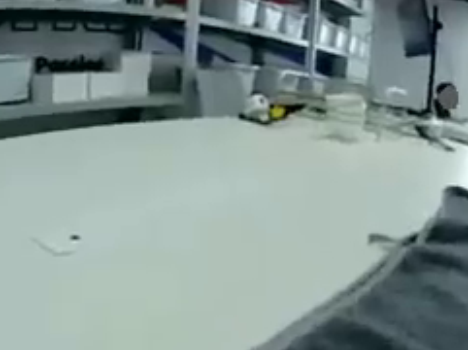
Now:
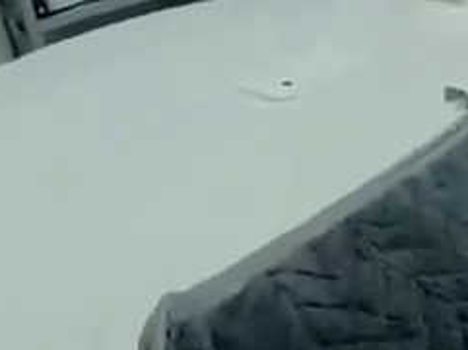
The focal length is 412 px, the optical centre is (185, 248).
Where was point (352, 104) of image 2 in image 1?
[119, 264]
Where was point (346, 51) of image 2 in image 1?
[167, 201]
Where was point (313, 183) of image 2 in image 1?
[19, 347]
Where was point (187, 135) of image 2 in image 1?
out of view
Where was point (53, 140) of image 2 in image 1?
out of view
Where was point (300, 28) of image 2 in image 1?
[146, 170]
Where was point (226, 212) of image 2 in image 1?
out of view
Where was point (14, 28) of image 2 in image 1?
out of view
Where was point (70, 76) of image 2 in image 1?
out of view
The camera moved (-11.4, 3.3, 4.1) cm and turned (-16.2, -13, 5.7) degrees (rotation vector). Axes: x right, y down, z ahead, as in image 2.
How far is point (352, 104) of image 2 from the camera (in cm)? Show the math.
Match in image 1: (119, 264)
Lens distortion: too large to triangulate
Depth ≈ 29.7 cm
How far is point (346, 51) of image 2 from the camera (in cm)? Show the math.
Match in image 1: (167, 201)
Lens distortion: too large to triangulate
Depth ≈ 41.9 cm
